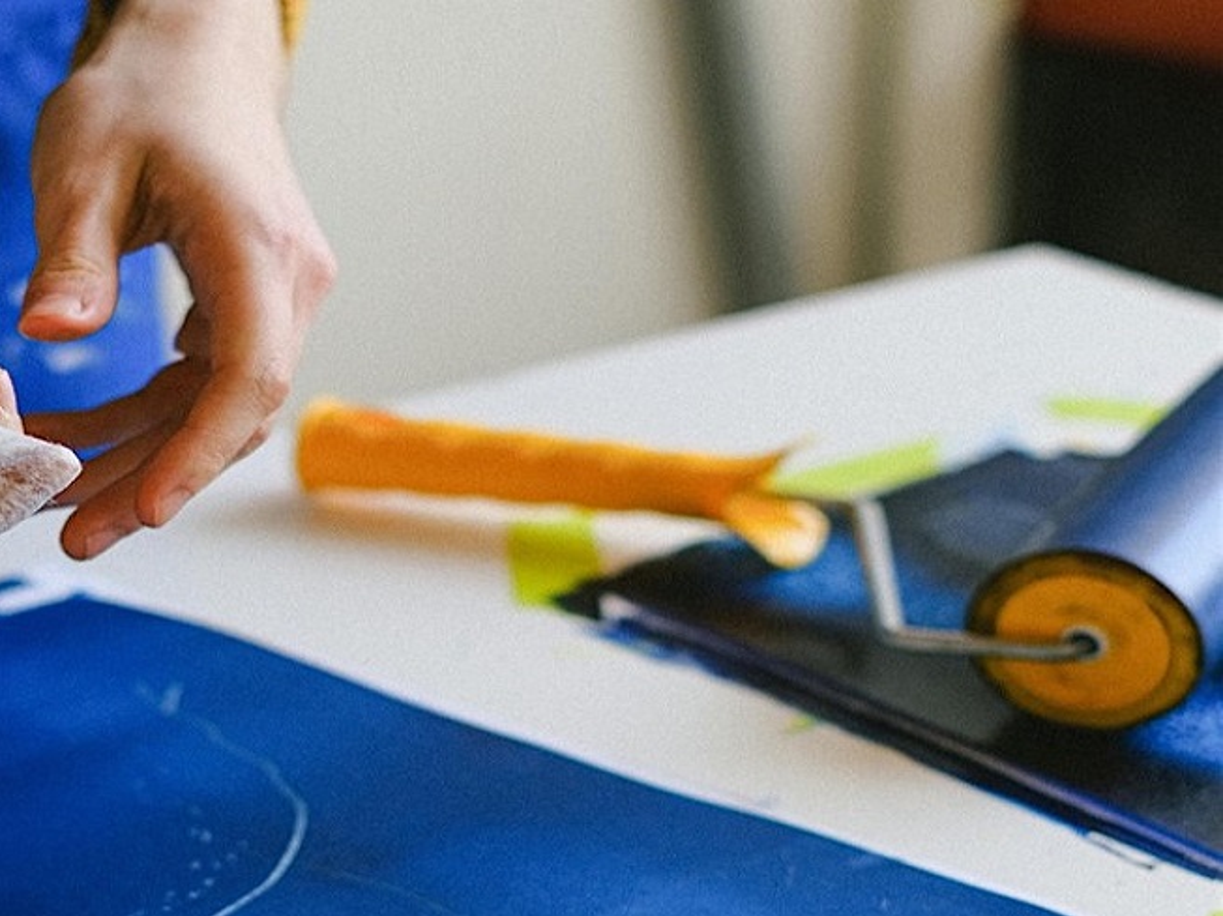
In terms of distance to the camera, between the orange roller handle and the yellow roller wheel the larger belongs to the orange roller handle.
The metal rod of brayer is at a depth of 37.4 inches.
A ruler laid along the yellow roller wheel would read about 2.8 inches.
